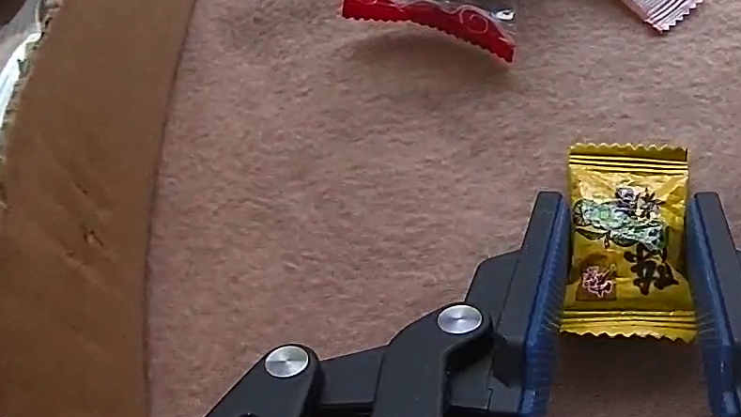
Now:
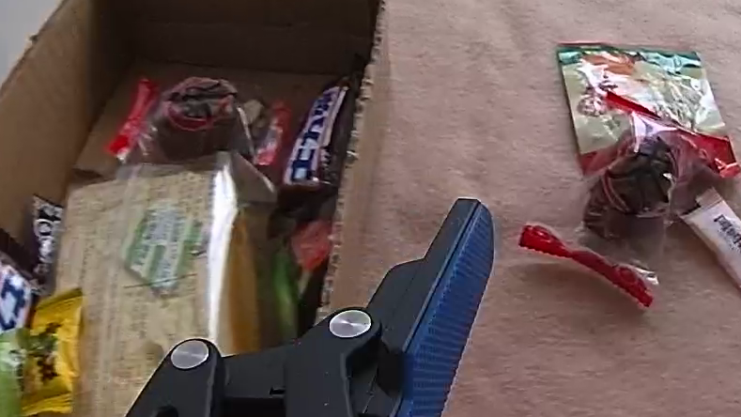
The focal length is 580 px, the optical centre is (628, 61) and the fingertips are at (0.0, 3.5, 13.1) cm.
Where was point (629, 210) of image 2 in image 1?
out of view
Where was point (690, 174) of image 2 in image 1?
out of view
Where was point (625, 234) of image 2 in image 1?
out of view
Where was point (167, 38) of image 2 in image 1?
out of view
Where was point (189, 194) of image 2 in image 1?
[2, 53]
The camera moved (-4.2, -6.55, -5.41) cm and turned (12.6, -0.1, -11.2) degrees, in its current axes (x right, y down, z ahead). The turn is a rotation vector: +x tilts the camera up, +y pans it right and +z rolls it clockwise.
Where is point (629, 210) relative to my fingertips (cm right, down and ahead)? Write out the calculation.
Same point in image 1: out of view, so can't triangulate
Depth ≈ 20.9 cm
Right of the camera = (x - centre x) · depth / focal length = (629 - 628) · 20.9 / 580 = 0.0 cm
Down from the camera = (y - centre y) · depth / focal length = (210 - 61) · 20.9 / 580 = 5.4 cm
Offset = (right, down, depth) - fingertips = (0.0, 5.4, 20.9) - (0.0, 3.5, 13.1) = (0.0, 1.9, 7.8) cm
Between the fingers? no
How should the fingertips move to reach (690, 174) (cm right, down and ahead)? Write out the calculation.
Same point in image 1: out of view, so can't triangulate
Depth ≈ 22.7 cm
Right of the camera = (x - centre x) · depth / focal length = (690 - 628) · 22.7 / 580 = 2.4 cm
Down from the camera = (y - centre y) · depth / focal length = (174 - 61) · 22.7 / 580 = 4.4 cm
Offset = (right, down, depth) - fingertips = (2.4, 4.4, 22.7) - (0.0, 3.5, 13.1) = (2.4, 0.9, 9.6) cm
Between the fingers? no
